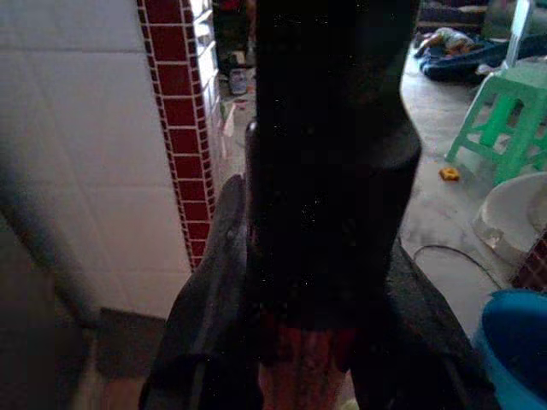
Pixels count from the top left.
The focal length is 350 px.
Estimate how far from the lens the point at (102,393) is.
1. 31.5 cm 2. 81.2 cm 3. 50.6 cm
2. 81.2 cm
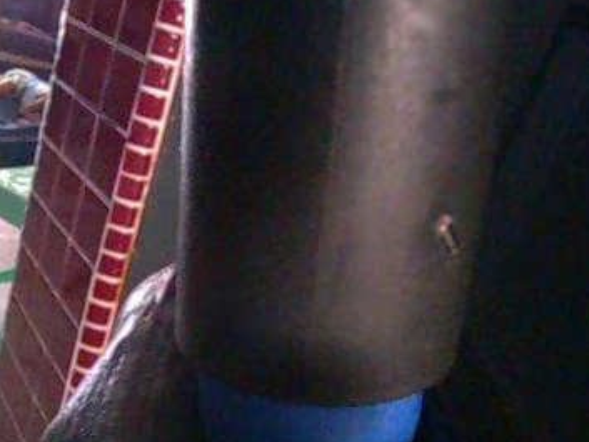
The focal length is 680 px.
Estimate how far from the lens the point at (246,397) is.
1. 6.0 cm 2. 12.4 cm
1. 6.0 cm
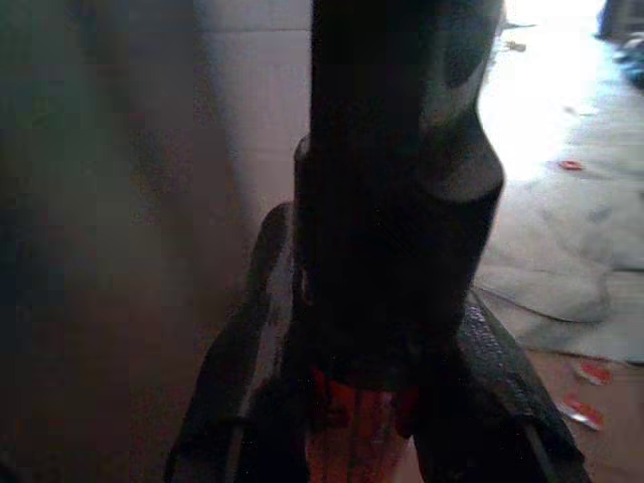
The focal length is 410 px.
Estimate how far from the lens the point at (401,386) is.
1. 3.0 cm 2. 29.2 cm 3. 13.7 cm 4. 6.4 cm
4. 6.4 cm
